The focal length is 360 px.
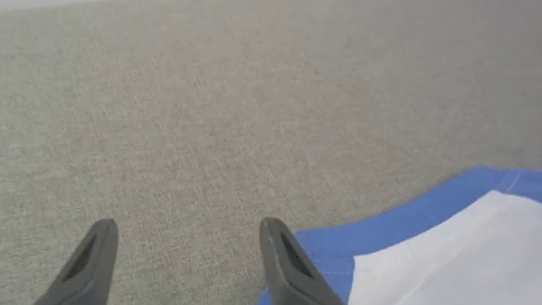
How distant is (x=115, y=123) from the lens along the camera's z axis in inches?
8.73

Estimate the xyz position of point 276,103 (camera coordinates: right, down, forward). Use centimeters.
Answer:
(0.3, -3.5, 27.0)

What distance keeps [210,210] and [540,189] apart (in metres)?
0.200

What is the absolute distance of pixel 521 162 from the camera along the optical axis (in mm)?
288

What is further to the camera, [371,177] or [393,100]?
[393,100]

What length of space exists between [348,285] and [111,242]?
12.9 centimetres

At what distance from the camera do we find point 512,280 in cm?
19.3

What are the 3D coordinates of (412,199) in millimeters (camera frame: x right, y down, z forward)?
(83, 29, 236)

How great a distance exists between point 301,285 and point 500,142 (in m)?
0.271

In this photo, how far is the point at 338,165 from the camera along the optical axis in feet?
0.788

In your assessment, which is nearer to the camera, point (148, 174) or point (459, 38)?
point (148, 174)

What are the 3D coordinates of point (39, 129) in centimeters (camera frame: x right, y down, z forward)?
(-14.4, -1.5, 20.6)

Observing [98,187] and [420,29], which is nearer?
[98,187]

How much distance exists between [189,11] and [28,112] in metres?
0.190

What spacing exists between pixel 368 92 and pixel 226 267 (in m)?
0.190

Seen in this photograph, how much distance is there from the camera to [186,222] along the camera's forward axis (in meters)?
0.186

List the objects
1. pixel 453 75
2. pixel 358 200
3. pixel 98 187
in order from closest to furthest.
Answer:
1. pixel 98 187
2. pixel 358 200
3. pixel 453 75

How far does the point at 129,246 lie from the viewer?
16.9 centimetres

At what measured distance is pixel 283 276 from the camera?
0.083 meters

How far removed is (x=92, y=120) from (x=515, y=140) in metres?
0.307

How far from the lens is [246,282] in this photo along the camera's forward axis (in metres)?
0.175

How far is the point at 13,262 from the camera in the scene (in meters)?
0.150

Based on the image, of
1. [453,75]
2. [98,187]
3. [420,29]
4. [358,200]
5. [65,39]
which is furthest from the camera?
[420,29]
